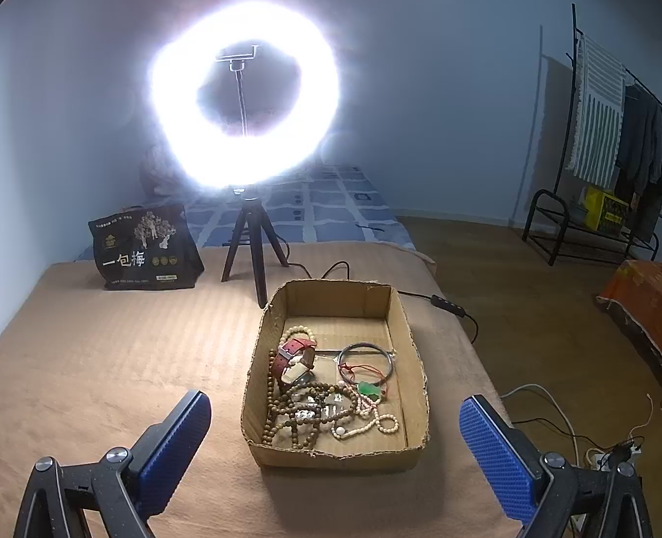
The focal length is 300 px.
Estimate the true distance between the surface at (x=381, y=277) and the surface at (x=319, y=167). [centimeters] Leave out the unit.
113.7
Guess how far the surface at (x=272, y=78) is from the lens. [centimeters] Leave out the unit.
135.4
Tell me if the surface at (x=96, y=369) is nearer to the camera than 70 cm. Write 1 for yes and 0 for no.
1
